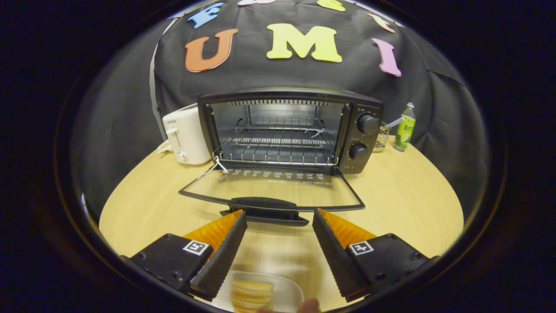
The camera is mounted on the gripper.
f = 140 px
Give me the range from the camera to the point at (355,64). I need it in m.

It's 0.45 metres away.

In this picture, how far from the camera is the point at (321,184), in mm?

Depth: 259 millimetres.

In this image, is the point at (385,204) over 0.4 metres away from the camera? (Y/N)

N

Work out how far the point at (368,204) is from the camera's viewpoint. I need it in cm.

Roughly 21 centimetres from the viewpoint.

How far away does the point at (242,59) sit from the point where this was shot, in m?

I'd say 0.46 metres.

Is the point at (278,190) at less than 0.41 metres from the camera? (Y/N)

Y

